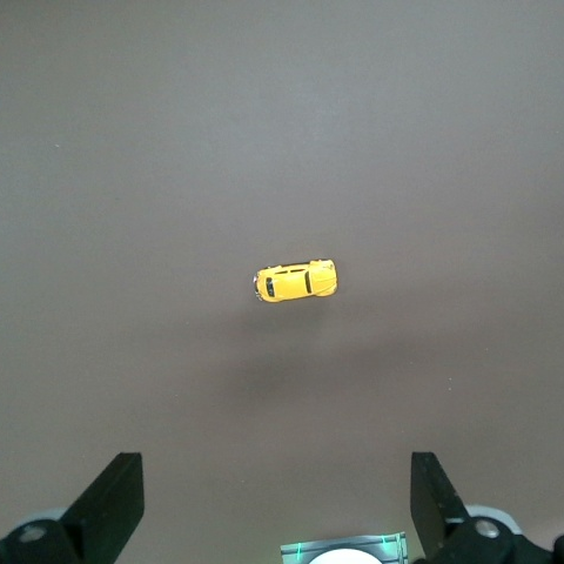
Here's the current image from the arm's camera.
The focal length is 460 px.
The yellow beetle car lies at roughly 0.589 metres from the camera.
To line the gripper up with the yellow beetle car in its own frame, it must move 0.031 metres up.
